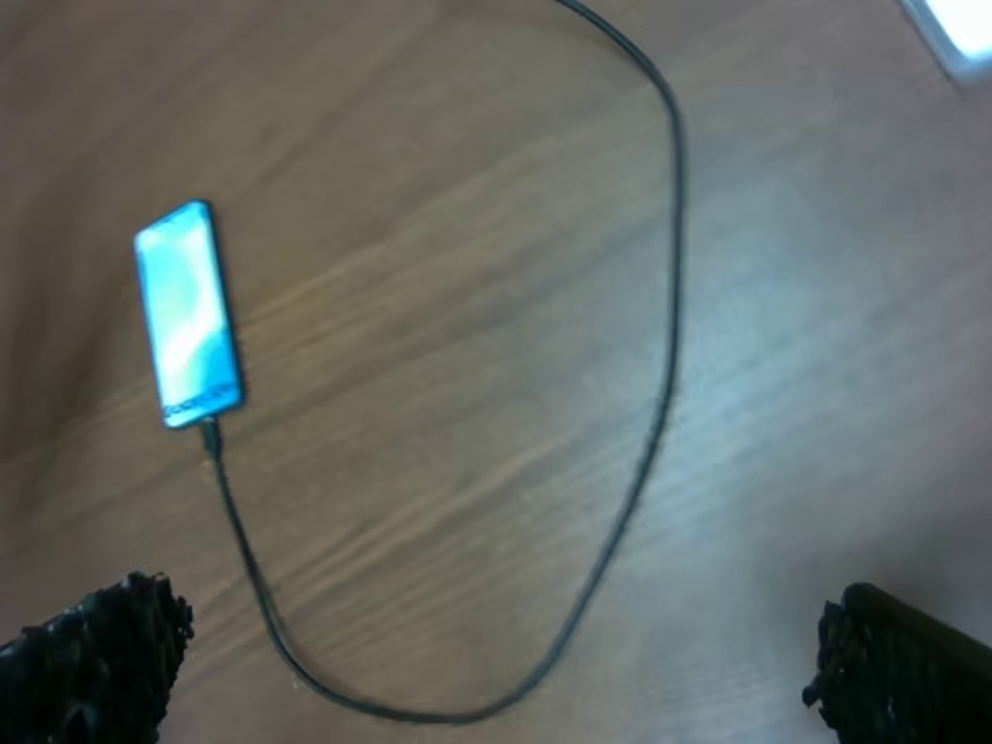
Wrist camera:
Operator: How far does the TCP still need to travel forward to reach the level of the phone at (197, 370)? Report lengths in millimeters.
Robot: 357 millimeters
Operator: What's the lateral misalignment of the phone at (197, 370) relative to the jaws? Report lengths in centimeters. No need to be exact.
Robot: Left 22 centimeters
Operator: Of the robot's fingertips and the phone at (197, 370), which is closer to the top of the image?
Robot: The phone at (197, 370)
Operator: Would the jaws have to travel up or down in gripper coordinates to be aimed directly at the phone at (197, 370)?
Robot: Down
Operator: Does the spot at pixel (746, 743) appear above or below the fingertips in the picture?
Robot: Below
